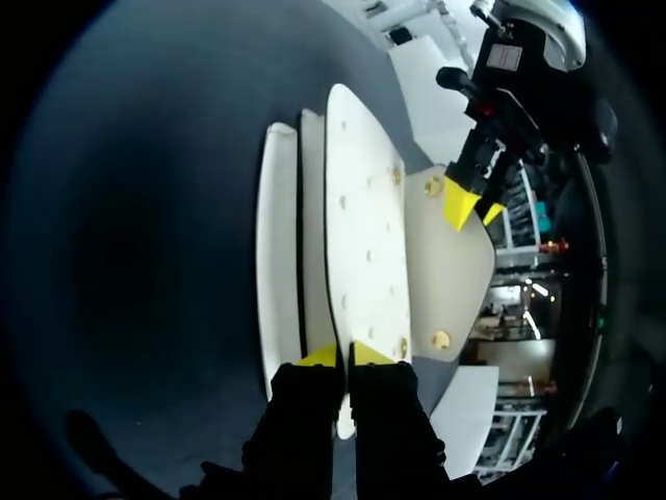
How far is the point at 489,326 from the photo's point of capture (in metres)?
3.059

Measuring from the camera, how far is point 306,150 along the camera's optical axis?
14.6 centimetres

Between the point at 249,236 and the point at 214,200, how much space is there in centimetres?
3.1

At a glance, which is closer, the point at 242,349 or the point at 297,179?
the point at 242,349

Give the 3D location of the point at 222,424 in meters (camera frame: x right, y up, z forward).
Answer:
(-0.072, -0.098, 0.088)

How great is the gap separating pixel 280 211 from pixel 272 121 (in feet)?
0.243

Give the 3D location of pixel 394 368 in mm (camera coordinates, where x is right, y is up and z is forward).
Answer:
(21, -46, 83)

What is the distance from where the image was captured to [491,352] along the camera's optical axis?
9.602 feet

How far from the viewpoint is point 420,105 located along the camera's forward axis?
370 mm

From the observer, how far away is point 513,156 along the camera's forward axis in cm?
11.7

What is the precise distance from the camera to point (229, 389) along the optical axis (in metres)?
0.099

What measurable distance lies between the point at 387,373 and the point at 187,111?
0.578 ft

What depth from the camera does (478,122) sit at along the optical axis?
0.115 m

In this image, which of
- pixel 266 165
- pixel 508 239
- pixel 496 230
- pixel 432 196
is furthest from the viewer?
pixel 496 230

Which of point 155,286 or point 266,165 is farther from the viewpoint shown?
point 266,165

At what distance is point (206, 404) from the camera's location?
0.085 metres

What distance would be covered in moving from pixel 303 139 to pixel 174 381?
0.182 m

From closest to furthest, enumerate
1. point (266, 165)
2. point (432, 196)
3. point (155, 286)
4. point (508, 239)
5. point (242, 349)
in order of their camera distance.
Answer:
point (155, 286), point (242, 349), point (266, 165), point (432, 196), point (508, 239)

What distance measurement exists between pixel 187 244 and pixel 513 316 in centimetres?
397.9

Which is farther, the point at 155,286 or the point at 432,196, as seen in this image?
the point at 432,196

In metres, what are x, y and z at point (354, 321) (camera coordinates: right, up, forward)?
(0.006, -0.034, 0.115)

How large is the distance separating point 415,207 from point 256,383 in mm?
202

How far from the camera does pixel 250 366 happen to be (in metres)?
0.113
